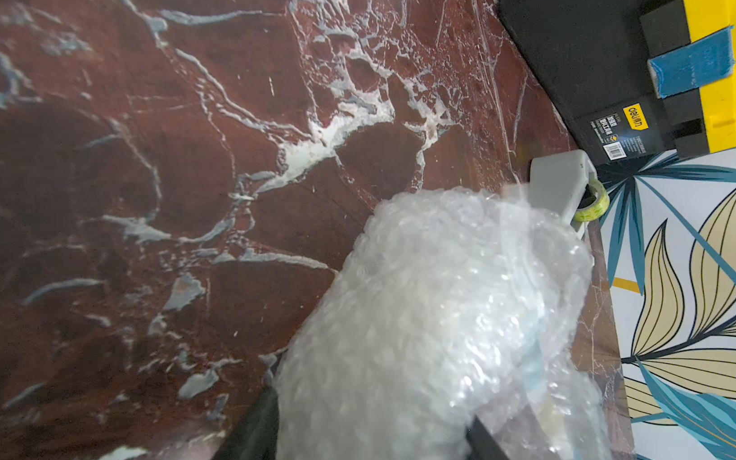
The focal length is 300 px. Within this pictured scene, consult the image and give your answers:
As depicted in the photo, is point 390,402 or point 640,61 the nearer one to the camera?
point 390,402

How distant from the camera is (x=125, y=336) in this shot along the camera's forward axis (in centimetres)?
9.6

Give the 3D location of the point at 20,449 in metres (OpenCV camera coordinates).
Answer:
(-0.095, 0.056, 0.079)

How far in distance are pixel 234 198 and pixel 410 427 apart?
10.3cm

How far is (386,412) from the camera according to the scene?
0.069 m

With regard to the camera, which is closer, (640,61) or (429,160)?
(429,160)

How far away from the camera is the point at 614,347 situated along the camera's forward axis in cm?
49.7

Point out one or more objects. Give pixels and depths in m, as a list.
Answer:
- small grey tape dispenser (561,187): 0.316 m

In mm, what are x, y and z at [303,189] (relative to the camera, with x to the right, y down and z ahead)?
(-32, -19, 148)

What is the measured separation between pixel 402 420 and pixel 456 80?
0.858ft

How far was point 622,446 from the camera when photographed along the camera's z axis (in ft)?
1.511

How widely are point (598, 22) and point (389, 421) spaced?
0.415 m

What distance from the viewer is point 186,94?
117 millimetres

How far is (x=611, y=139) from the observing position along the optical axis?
45.9cm

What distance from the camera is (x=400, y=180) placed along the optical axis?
198 millimetres

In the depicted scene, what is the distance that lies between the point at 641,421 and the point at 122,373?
74.1 cm

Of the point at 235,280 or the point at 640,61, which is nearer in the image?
the point at 235,280

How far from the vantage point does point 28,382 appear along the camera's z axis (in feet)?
0.265
